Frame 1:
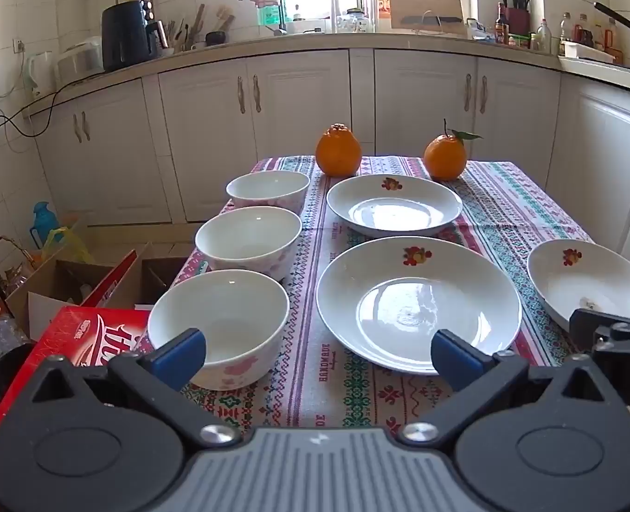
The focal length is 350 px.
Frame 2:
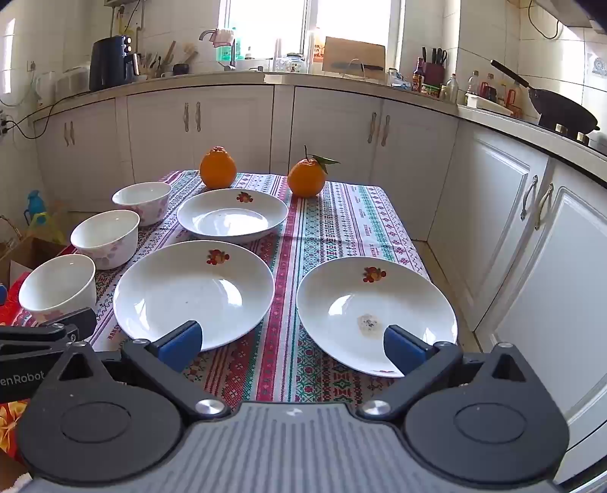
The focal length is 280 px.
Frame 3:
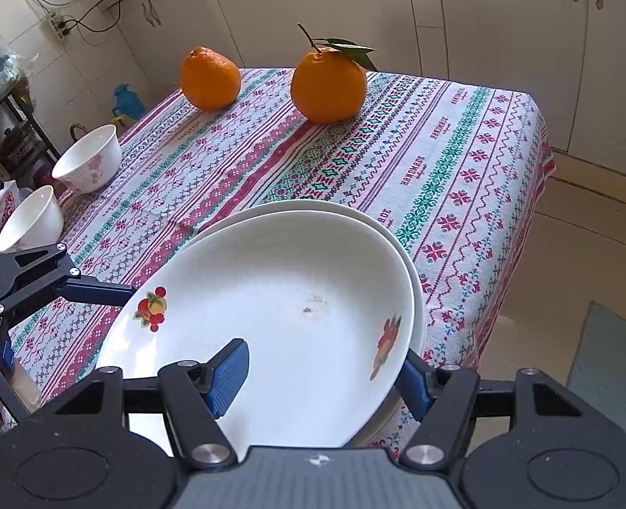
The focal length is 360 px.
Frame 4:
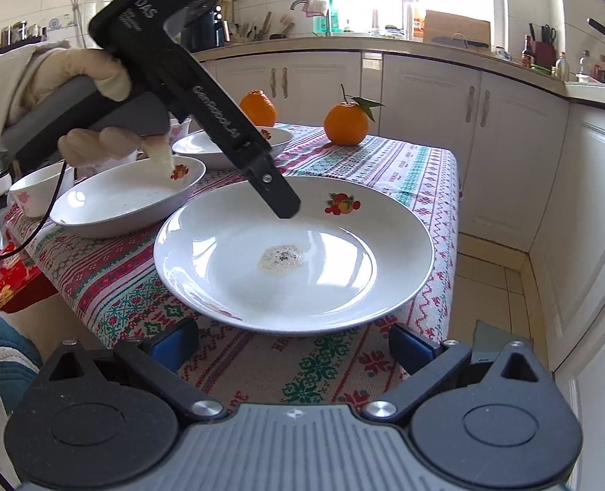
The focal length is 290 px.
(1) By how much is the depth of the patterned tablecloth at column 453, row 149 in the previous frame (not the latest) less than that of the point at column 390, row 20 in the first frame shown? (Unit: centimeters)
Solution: 99.6 cm
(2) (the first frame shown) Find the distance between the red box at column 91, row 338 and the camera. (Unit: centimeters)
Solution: 48.3 cm
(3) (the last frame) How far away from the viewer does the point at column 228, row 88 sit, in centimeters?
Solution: 131.1 cm
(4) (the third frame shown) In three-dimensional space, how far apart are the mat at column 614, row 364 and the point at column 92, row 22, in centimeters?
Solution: 246.4 cm
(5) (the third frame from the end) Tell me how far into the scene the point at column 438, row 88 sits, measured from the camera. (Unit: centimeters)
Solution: 118.6 cm
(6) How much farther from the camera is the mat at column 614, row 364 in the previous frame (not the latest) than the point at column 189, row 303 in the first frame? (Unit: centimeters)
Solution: 30.2 cm
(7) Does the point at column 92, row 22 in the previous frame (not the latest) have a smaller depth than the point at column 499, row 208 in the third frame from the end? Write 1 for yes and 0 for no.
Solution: 0
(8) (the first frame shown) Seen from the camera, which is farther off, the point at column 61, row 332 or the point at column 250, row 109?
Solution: The point at column 250, row 109
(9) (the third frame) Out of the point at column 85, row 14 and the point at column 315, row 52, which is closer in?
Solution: The point at column 315, row 52
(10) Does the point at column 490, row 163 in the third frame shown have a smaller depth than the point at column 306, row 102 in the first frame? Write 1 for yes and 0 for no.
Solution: 1
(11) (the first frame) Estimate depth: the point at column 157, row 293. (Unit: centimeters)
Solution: 86.7 cm
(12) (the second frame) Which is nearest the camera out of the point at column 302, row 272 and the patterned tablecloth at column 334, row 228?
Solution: The point at column 302, row 272
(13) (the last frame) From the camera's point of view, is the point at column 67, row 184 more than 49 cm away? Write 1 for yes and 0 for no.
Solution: 0
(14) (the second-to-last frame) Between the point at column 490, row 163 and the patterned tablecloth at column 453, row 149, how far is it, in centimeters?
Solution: 3.8 cm
